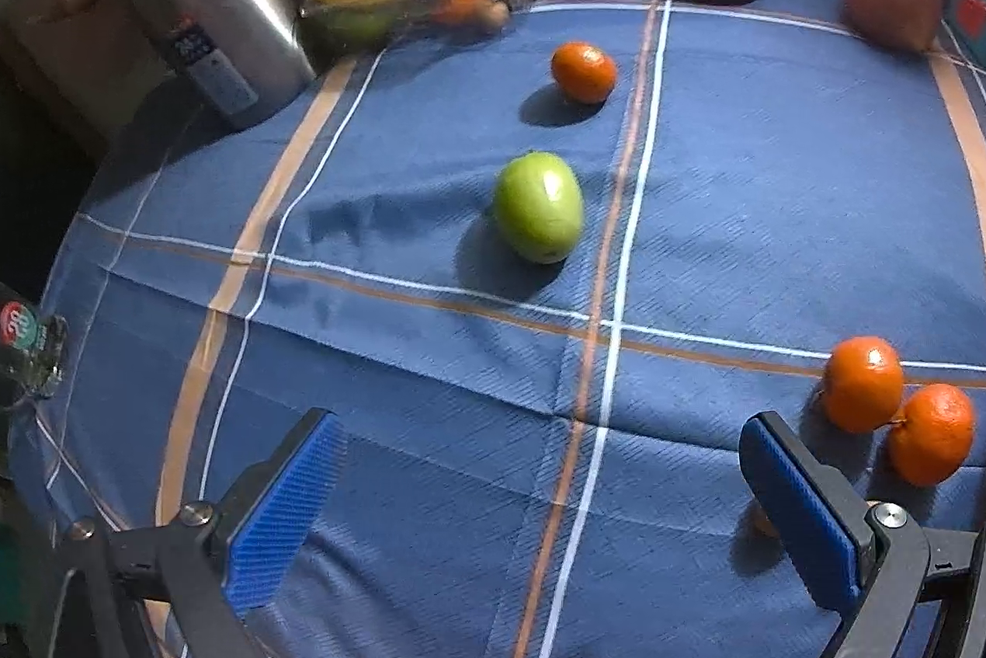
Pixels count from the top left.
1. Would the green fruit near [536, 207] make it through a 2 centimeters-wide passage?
Nope.
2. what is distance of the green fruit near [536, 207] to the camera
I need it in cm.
19.3 centimeters.
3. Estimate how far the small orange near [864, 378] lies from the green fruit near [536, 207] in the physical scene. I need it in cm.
14.4 centimeters.
